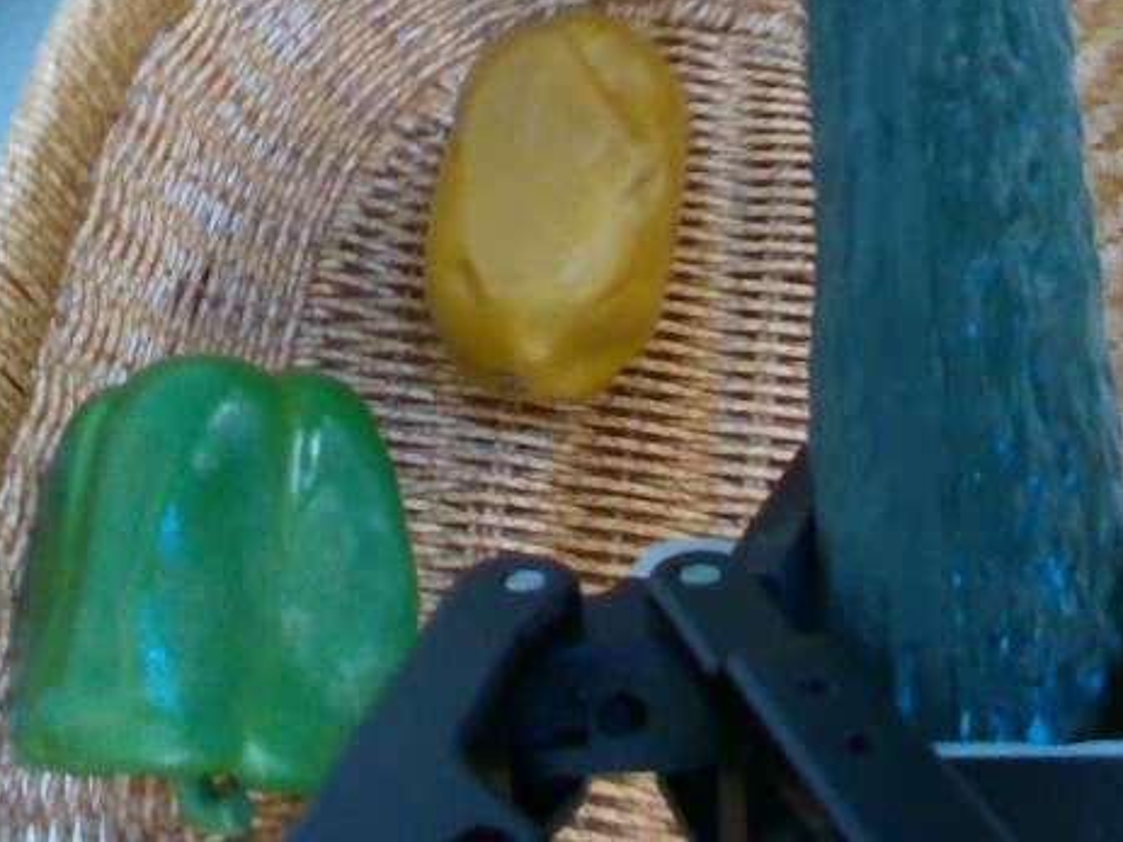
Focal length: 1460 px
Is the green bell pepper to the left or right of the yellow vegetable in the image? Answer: left
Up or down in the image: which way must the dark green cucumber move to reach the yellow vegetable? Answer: up
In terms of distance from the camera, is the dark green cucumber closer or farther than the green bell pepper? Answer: closer
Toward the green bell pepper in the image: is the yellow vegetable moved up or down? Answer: down
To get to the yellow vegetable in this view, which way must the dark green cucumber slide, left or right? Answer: left
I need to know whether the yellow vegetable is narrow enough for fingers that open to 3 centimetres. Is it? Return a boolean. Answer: false
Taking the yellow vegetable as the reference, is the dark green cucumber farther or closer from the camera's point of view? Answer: closer
